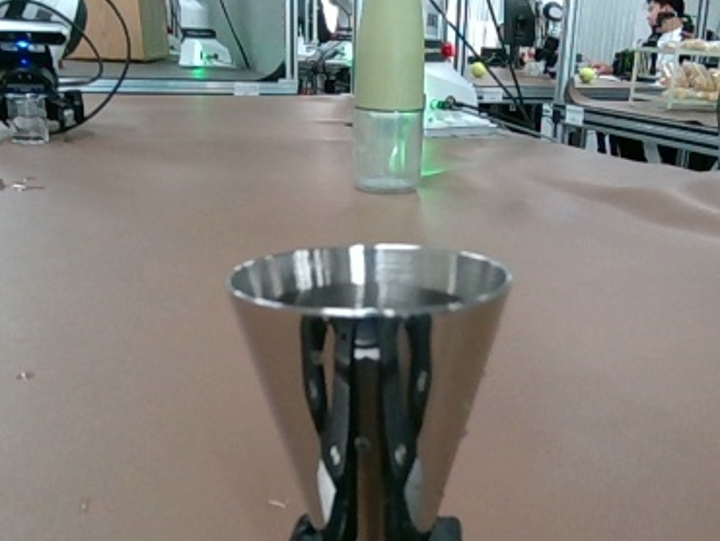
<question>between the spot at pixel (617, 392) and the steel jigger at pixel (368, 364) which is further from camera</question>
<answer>the spot at pixel (617, 392)</answer>
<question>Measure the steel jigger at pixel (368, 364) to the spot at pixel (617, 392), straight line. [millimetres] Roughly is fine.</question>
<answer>267 millimetres</answer>
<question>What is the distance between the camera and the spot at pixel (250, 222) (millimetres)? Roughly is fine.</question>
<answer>635 millimetres</answer>
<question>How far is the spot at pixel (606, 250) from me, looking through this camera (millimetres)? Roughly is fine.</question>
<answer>574 millimetres</answer>
